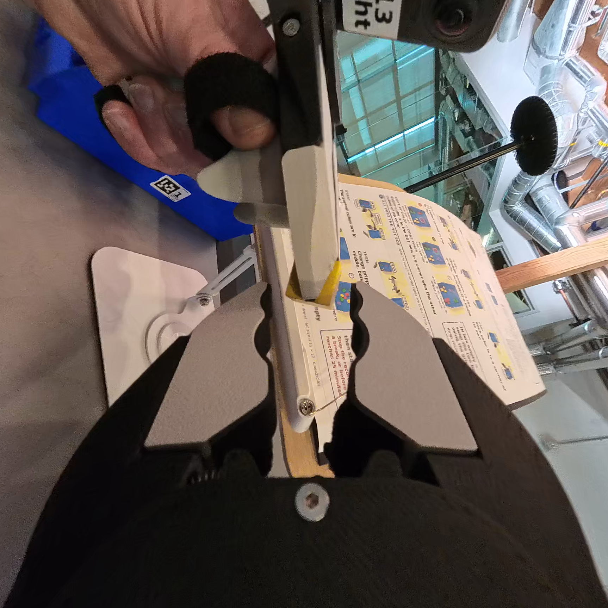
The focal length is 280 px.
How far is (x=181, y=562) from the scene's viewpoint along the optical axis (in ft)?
0.141

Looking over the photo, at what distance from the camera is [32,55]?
0.266 meters

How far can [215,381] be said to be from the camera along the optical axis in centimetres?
7.7

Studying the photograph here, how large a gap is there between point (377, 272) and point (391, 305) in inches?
8.03

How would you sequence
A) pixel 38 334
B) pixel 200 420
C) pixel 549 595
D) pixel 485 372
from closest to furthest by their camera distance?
pixel 549 595, pixel 200 420, pixel 38 334, pixel 485 372

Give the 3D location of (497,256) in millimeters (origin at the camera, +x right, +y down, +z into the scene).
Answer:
(2727, -674, 3901)

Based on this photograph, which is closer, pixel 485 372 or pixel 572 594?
pixel 572 594

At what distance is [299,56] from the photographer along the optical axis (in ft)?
0.307

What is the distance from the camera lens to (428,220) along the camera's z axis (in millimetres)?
380

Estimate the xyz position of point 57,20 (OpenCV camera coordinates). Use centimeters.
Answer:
(-10.9, -12.6, 13.0)

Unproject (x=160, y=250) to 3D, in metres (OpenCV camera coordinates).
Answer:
(-0.183, -0.069, 0.368)

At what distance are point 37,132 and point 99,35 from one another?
0.216 meters

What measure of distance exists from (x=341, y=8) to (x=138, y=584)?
0.223m

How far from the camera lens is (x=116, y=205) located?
1.078 ft

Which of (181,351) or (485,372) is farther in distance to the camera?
(485,372)

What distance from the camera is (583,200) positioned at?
3.098 m

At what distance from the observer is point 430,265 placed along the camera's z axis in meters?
0.338

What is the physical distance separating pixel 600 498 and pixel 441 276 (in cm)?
474.3

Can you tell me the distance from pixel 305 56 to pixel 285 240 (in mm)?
178

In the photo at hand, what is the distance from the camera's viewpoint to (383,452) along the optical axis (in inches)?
2.35

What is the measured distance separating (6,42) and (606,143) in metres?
3.924

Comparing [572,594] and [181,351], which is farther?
[181,351]

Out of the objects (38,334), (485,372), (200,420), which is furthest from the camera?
(485,372)
